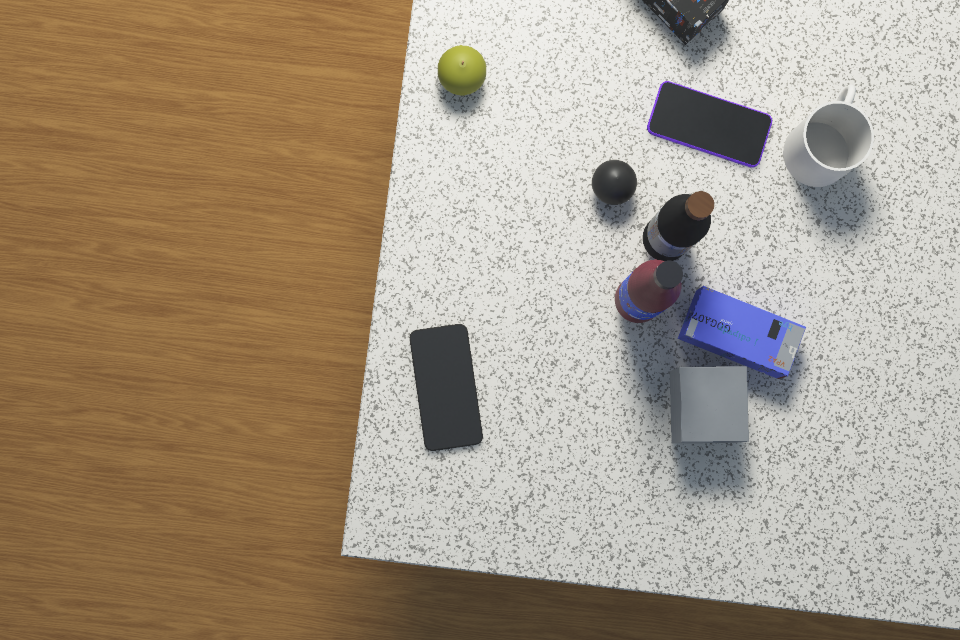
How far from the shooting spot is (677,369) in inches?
69.26

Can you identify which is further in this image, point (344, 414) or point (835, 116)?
point (344, 414)

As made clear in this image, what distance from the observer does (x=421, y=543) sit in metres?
1.780

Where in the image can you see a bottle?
[678, 225]

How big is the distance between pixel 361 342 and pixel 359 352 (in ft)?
0.058

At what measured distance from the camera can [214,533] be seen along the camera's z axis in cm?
243.8

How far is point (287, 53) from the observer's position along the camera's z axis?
8.307ft

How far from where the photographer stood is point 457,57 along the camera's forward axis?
70.48 inches

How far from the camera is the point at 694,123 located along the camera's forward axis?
1.843 meters

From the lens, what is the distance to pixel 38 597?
7.924ft

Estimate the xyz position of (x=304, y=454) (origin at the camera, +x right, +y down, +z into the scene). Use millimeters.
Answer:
(-298, 228, 2459)

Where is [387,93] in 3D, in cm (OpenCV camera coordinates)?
(-16.2, -39.6, 253.2)

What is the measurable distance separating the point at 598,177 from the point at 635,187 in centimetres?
4.9

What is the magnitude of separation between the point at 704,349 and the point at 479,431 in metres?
0.302

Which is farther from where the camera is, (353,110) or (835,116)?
(353,110)

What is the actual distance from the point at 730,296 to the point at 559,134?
29.9cm

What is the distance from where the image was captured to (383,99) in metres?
2.530
